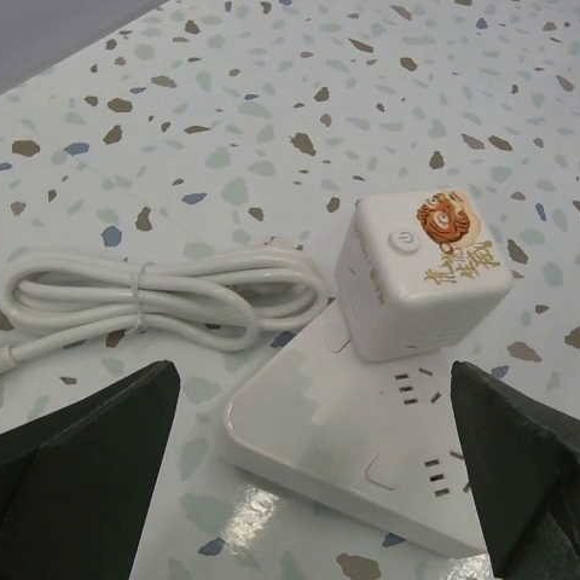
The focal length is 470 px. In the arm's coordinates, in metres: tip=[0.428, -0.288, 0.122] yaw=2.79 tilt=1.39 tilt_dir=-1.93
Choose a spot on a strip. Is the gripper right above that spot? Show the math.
Strip: at (343, 435)
Spot straight below the gripper: (307, 426)
Offset right in the image ~ 0.016 m
Offset up in the image ~ -0.003 m
Image right, in the arm's axes = (cos(yaw), sin(yaw)) = (cos(2.79), sin(2.79)) = (-0.939, 0.344)
Image up, in the arm's axes = (-sin(yaw), cos(yaw)) = (-0.344, -0.939)
Move = offset right * image right + offset up * image up = 0.016 * (-0.939, 0.344) + (-0.003) * (-0.344, -0.939) = (-0.014, 0.008) m
New position = tip + move = (0.428, -0.288) + (-0.014, 0.008) = (0.414, -0.280) m
Length of the move = sqrt((-0.014)**2 + 0.008**2) = 0.016 m
Lined up (within 0.02 m)? 0.016 < 0.02, so yes
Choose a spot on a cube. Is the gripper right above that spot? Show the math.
Cube: at (423, 272)
Spot straight below the gripper: (307, 426)
Offset right in the image ~ 0.042 m
Offset up in the image ~ 0.045 m
Image right, in the arm's axes = (cos(yaw), sin(yaw)) = (cos(2.79), sin(2.79)) = (-0.939, 0.344)
Image up, in the arm's axes = (-sin(yaw), cos(yaw)) = (-0.344, -0.939)
Move = offset right * image right + offset up * image up = 0.042 * (-0.939, 0.344) + 0.045 * (-0.344, -0.939) = (-0.055, -0.028) m
New position = tip + move = (0.428, -0.288) + (-0.055, -0.028) = (0.373, -0.316) m
Length of the move = sqrt((-0.055)**2 + (-0.028)**2) = 0.062 m
Lined up (within 0.02 m)? 0.062 >= 0.02, so no
